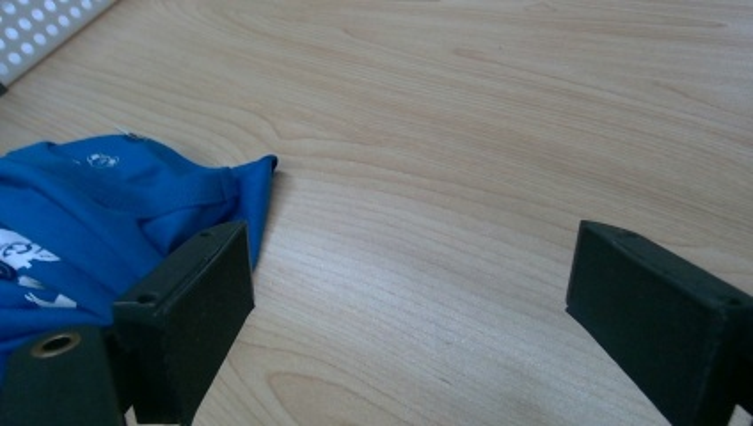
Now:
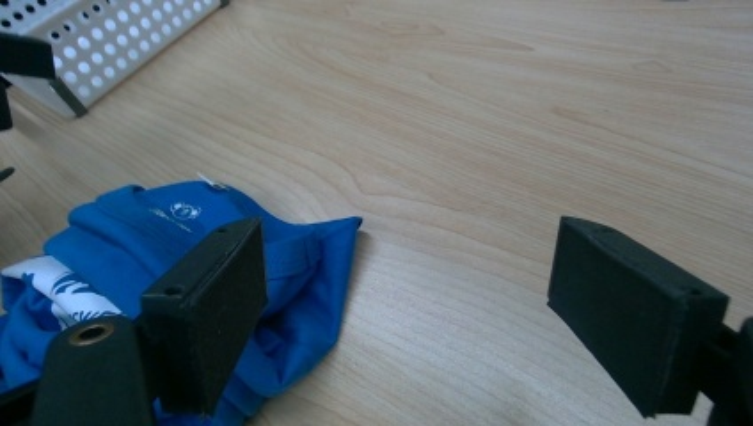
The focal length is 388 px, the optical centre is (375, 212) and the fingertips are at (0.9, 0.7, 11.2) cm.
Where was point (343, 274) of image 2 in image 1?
[259, 206]
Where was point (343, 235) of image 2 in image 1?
[257, 172]
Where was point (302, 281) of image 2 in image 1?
[219, 213]
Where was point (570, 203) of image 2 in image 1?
[466, 128]
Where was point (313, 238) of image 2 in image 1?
[229, 177]
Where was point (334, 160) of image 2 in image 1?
[256, 113]
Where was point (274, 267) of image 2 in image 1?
[185, 197]
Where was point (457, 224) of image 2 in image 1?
[365, 156]
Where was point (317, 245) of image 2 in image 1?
[233, 183]
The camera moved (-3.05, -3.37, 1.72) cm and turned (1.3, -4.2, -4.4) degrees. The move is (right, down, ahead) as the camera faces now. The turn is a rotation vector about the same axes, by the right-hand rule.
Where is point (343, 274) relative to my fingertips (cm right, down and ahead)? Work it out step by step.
Match in image 1: (259, 206)
Lens distortion: small
With the camera's turn undone = (259, 206) rotated by (-1.3, 4.2, 4.4) degrees = (290, 207)
Parallax in y = 207 - 274 = -67 px
Pixels from centre = 207 - 212 = -5 px
Depth = (focal length · move down - pixels from centre · move ahead) / parallax = (388 · (-3.37) - (-5) · 1.72) / (-67) = (-1307.56 - (-8.6)) / (-67) = -1298.96 / (-67) = 19.4 cm
Right of the camera = (x - centre x) · depth / focal length = (343 - 375) · 19.4 / 388 = -1.6 cm
Down from the camera = (y - centre y) · depth / focal length = (274 - 212) · 19.4 / 388 = 3.1 cm
From the fingertips = (right, down, depth) - fingertips = (-1.6, 3.1, 19.4) - (0.9, 0.7, 11.2) = (-2.5, 2.4, 8.2) cm
Is that point where the fingertips would close? no
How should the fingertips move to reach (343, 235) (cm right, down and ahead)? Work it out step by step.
Match in image 1: (257, 172)
Lens distortion: small
With the camera's turn undone = (257, 172) rotated by (-1.3, 4.2, 4.4) degrees = (291, 174)
Parallax in y = 174 - 235 = -61 px
Pixels from centre = 174 - 212 = -38 px
Depth = (focal length · move down - pixels from centre · move ahead) / parallax = (388 · (-3.37) - (-38) · 1.72) / (-61) = (-1307.56 - (-65.36)) / (-61) = -1242.2 / (-61) = 20.4 cm
Right of the camera = (x - centre x) · depth / focal length = (343 - 375) · 20.4 / 388 = -1.7 cm
Down from the camera = (y - centre y) · depth / focal length = (235 - 212) · 20.4 / 388 = 1.2 cm
From the fingertips = (right, down, depth) - fingertips = (-1.7, 1.2, 20.4) - (0.9, 0.7, 11.2) = (-2.6, 0.5, 9.2) cm
Is that point where the fingertips would close? no
